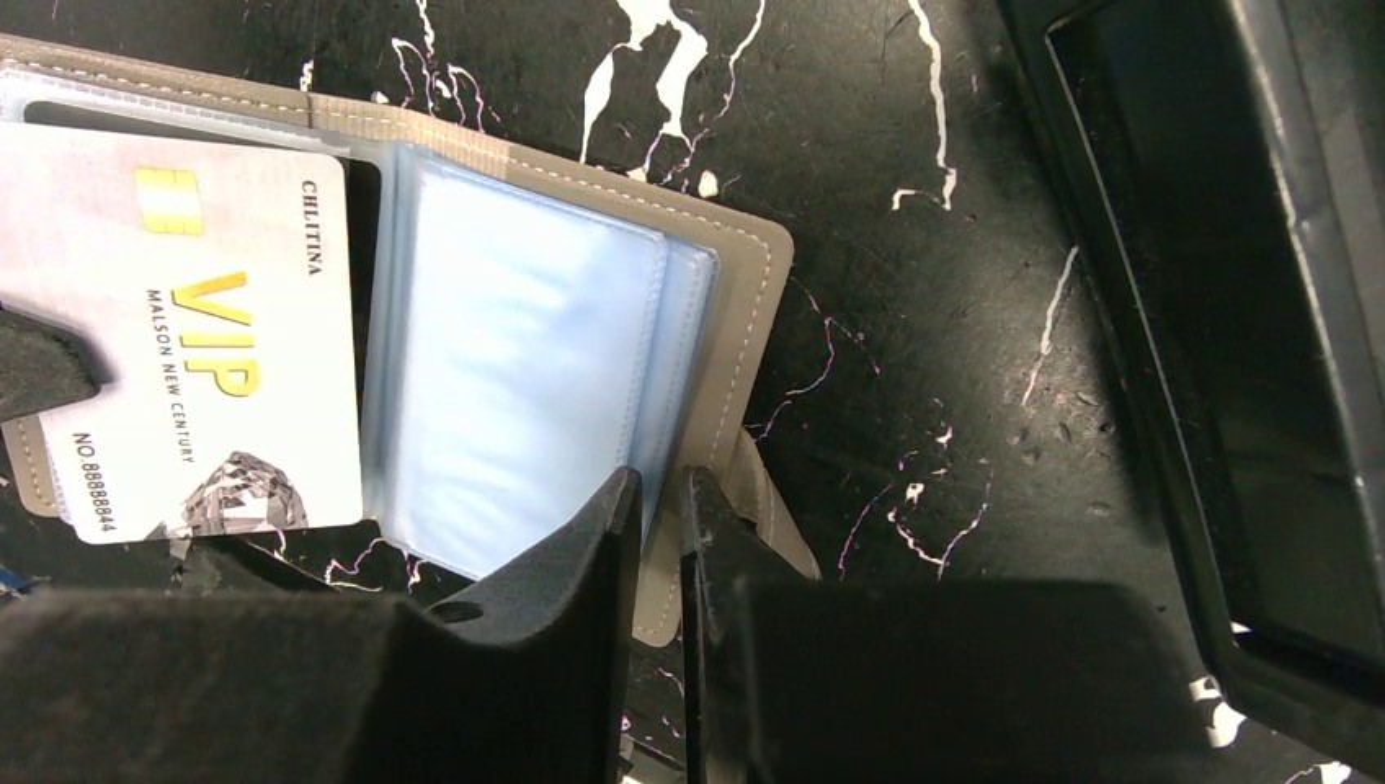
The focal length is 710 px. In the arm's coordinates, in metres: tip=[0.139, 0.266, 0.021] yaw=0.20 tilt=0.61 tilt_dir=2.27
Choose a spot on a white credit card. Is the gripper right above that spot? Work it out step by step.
White credit card: pixel (175, 237)
Going straight down, the gripper lands at: (657, 482)
Error right in the image ≈ -0.079 m
Error up in the image ≈ 0.053 m
Image right, in the arm's axes = (cos(yaw), sin(yaw)) = (cos(0.20), sin(0.20)) = (0.980, 0.199)
Image up, in the arm's axes = (-sin(yaw), cos(yaw)) = (-0.199, 0.980)
Move = error right × image right + error up × image up = -0.079 × (0.980, 0.199) + 0.053 × (-0.199, 0.980) = (-0.088, 0.036) m
Goal = tip + move = (0.139, 0.266) + (-0.088, 0.036) = (0.051, 0.302) m
Distance to move = √((-0.088)² + 0.036²) = 0.095 m
Lined up (within 0.02 m)? 0.095 ≥ 0.02, so no
